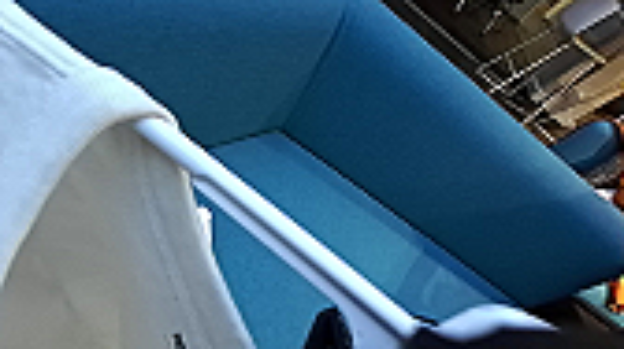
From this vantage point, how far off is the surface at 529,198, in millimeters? Roughly 748 mm.
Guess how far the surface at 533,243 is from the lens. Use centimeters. Roughly 80.6 cm.
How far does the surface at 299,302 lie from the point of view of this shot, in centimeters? Roughly 60.0 cm.
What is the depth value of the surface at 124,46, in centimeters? Roughly 39.8 cm.
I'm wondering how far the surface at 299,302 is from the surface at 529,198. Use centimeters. Roughly 56.6 cm.
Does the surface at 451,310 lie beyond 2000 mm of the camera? No.
